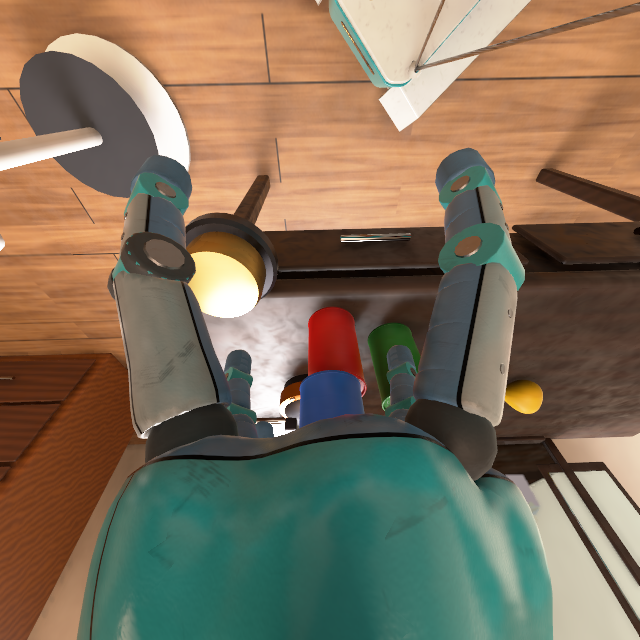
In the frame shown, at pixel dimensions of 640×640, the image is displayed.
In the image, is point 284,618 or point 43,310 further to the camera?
point 43,310

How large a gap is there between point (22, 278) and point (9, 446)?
752 mm

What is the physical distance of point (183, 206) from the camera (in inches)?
2.95

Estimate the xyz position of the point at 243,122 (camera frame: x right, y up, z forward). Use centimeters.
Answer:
(-24.1, 62.3, 77.6)

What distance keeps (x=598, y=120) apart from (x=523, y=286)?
3.256 feet

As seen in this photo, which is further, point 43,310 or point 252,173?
point 43,310

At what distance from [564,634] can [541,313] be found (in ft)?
1.959

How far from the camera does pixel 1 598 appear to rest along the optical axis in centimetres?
95.5

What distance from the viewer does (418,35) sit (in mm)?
504

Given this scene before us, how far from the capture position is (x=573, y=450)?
1348mm

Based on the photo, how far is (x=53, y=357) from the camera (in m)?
1.476

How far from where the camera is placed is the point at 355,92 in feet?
2.414

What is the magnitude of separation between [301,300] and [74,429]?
164.9cm

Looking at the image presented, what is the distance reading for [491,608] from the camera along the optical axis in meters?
0.027

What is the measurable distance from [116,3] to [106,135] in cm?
29.9

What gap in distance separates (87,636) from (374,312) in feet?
1.109

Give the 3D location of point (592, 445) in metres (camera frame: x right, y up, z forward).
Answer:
(1.388, -0.639, 1.253)

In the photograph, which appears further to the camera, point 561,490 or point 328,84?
point 328,84

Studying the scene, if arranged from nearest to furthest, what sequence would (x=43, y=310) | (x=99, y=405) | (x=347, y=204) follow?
(x=347, y=204), (x=43, y=310), (x=99, y=405)

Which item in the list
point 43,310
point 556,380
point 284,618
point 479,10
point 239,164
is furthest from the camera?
point 43,310

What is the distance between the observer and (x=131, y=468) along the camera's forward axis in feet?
7.561

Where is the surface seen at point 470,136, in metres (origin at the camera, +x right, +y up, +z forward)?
(0.500, 0.609, 0.817)

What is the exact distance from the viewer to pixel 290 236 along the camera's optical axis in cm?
42.4
